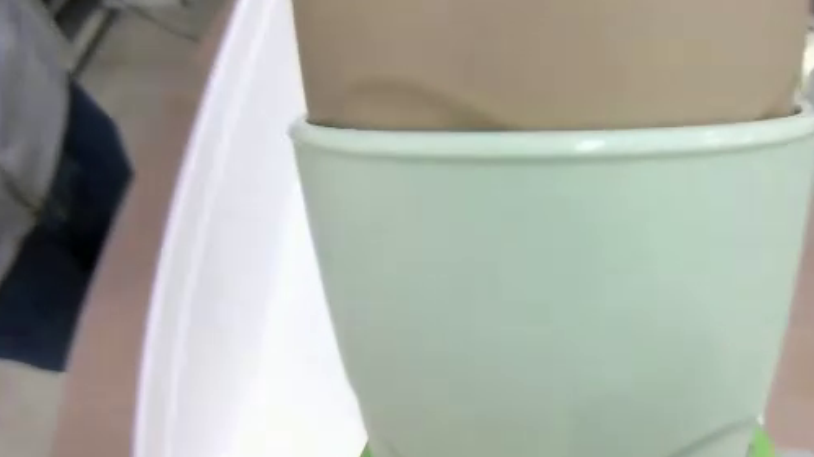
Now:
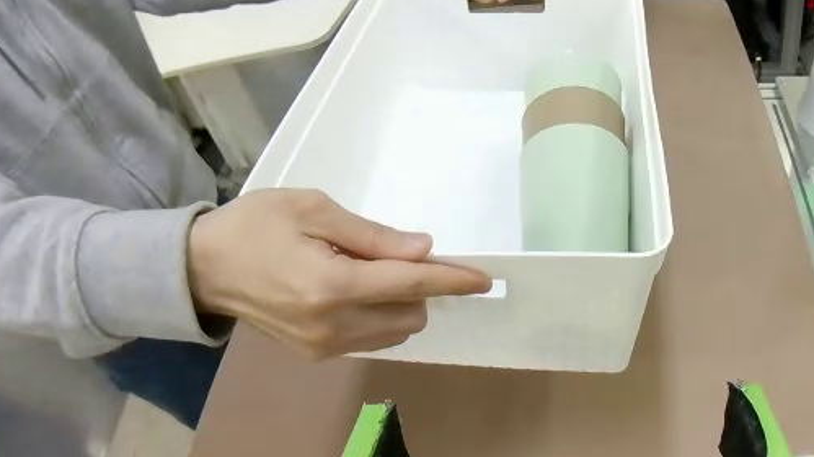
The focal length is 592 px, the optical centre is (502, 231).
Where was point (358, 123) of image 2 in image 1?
[261, 100]
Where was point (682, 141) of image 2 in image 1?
hidden
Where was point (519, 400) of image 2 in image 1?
out of view
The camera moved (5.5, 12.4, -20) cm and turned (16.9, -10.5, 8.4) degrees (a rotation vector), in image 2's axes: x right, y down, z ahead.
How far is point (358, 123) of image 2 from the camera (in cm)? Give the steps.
Same point in image 1: (261, 100)
Lens distortion: too large to triangulate
Depth ≈ 48.5 cm
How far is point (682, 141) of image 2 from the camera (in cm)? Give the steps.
Same point in image 1: hidden, so can't triangulate
Depth ≈ 68.8 cm
